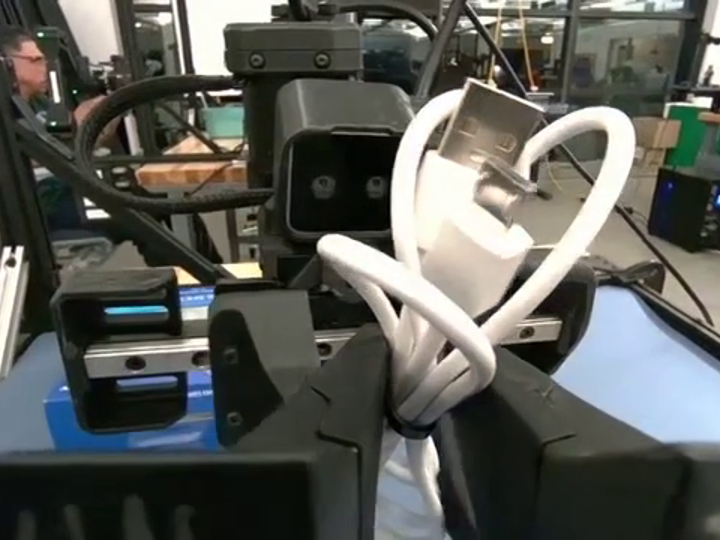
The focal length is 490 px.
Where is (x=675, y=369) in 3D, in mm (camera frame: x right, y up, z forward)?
(313, -99, 468)

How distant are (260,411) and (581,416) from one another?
0.101 m

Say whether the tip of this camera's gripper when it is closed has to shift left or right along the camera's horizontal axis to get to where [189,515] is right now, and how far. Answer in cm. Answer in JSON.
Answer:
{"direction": "left", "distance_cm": 2.7}

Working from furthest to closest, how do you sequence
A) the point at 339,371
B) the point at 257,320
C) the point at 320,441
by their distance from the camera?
the point at 257,320 → the point at 339,371 → the point at 320,441

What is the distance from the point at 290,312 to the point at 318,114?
66mm

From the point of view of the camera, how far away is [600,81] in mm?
4415

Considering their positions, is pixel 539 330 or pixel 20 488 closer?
pixel 20 488

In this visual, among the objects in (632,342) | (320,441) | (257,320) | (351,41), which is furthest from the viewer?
(632,342)

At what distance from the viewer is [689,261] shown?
110.26 inches

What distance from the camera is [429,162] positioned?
0.308ft

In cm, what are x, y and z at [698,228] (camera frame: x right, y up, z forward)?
(209.8, 25.6, 291.9)

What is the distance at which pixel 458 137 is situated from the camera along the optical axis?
0.093 metres

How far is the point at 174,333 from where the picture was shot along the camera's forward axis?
0.170 m

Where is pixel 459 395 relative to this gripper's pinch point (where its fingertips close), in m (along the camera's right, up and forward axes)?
(0.003, -0.004, -0.023)

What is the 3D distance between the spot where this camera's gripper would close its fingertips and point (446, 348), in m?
0.022

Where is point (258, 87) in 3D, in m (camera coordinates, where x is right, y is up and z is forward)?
(-0.043, 0.077, 0.207)

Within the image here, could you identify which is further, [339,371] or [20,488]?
[339,371]

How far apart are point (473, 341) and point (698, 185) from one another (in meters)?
3.549

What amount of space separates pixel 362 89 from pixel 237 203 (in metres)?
0.078

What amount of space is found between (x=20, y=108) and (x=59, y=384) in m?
0.304

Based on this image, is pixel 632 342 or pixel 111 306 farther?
pixel 632 342

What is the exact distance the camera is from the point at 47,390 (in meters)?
0.464

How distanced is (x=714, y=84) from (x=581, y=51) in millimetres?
1208

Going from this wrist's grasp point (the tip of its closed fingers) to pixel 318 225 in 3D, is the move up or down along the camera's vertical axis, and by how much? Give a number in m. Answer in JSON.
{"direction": "up", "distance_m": 0.034}

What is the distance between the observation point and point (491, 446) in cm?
7.5

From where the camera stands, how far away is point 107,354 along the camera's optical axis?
0.162 meters

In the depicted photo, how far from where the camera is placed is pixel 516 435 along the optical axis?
0.066 meters
